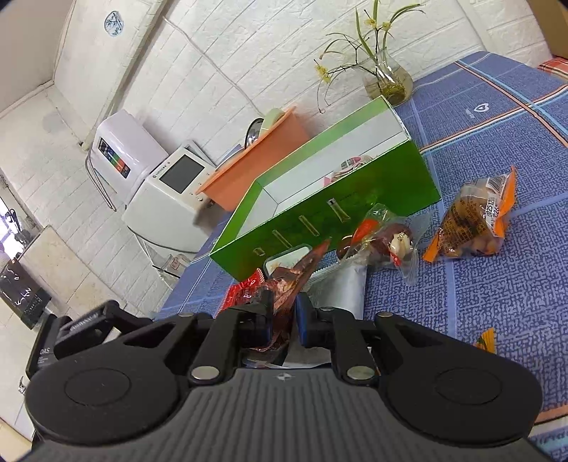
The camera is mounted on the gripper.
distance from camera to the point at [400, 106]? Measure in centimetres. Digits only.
47
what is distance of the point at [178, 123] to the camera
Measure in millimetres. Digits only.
878
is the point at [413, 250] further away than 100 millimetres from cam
yes
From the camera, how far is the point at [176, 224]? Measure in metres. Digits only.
0.90
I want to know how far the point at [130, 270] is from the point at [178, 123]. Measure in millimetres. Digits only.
693
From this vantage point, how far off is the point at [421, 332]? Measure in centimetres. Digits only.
7
